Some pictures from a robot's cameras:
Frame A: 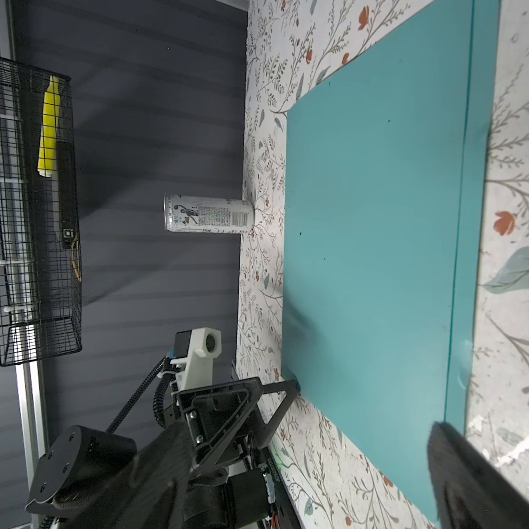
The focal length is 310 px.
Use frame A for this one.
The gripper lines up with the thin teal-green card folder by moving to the right.
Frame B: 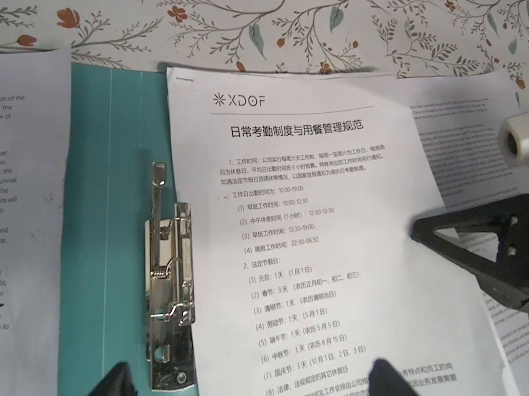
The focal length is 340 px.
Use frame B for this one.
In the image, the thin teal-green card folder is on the left.
